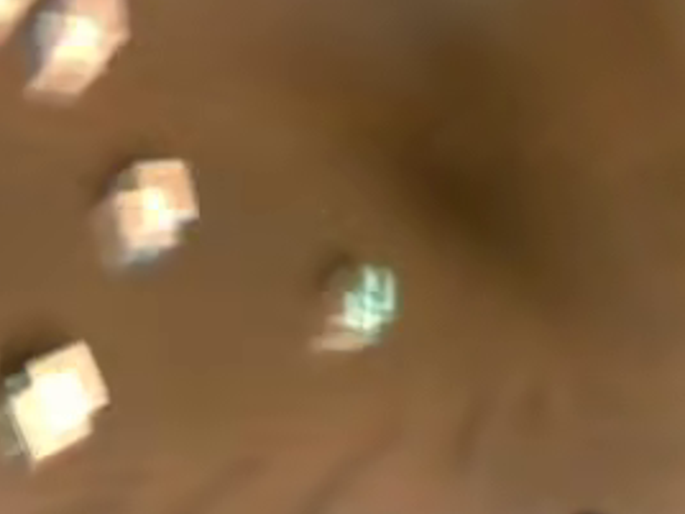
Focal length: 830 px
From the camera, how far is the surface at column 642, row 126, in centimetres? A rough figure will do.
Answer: 89 centimetres.
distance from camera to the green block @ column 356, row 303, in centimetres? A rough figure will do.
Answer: 52 centimetres.
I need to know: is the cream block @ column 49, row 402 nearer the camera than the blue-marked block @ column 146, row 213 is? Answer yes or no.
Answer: Yes.
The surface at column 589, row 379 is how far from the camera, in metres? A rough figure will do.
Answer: 0.68 metres.
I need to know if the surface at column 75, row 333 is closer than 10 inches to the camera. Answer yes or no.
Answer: No.
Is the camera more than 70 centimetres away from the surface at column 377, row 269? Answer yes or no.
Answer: No.
